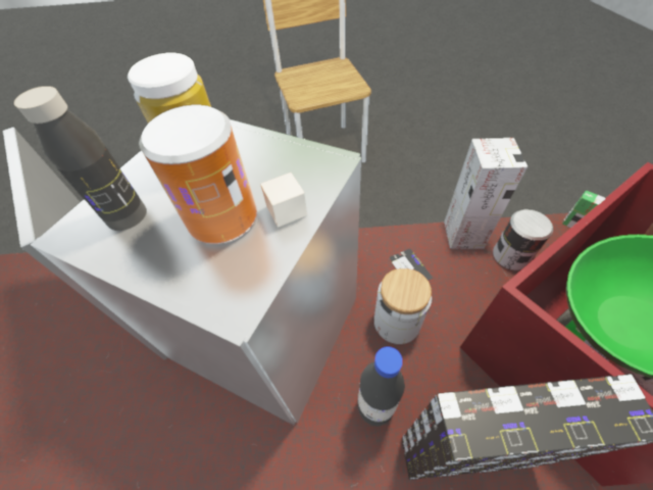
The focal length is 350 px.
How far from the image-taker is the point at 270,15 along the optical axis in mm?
1746

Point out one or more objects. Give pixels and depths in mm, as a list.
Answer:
- box (525, 426): 310 mm
- cube (284, 199): 336 mm
- bottle (381, 387): 433 mm

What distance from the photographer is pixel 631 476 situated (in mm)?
444

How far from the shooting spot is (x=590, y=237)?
71.8 cm

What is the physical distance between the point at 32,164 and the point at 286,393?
0.467m

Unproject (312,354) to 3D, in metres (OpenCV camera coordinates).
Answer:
(-0.020, 0.162, 0.516)

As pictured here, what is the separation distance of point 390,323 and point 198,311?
1.177 feet

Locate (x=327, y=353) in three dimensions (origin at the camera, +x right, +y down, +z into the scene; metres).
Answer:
(0.001, 0.190, 0.613)

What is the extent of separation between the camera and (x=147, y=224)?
37.1 cm

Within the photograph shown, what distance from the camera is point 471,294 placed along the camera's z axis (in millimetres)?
696

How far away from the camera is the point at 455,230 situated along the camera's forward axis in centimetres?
72.6

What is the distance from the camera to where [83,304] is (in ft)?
2.384

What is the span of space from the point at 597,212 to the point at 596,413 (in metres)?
0.333

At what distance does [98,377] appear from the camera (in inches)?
25.00

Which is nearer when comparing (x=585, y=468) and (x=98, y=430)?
(x=585, y=468)

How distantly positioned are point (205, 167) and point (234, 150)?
0.105 feet

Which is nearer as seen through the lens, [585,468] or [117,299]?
[117,299]

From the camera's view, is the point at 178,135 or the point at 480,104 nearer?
the point at 178,135
